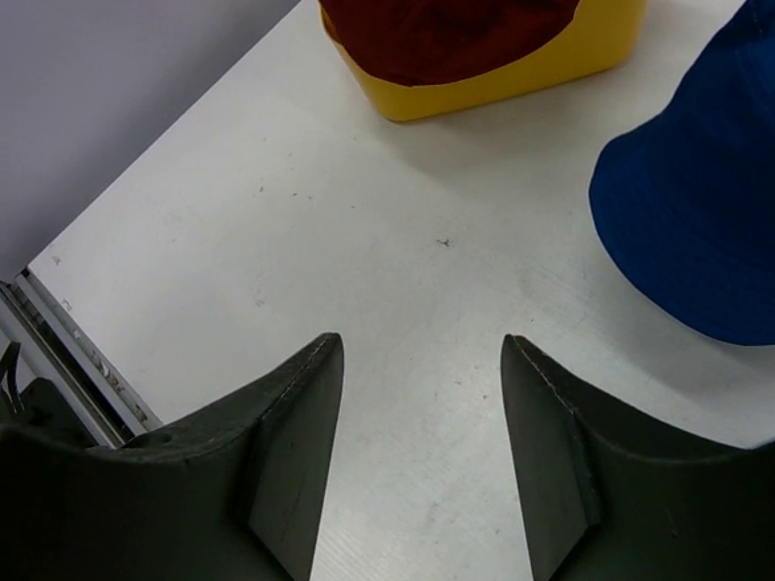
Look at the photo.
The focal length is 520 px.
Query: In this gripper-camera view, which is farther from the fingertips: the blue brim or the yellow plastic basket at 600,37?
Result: yellow plastic basket
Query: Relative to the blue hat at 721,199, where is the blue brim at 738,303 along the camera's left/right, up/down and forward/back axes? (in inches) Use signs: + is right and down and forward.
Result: 0.9, 2.2, 0.9
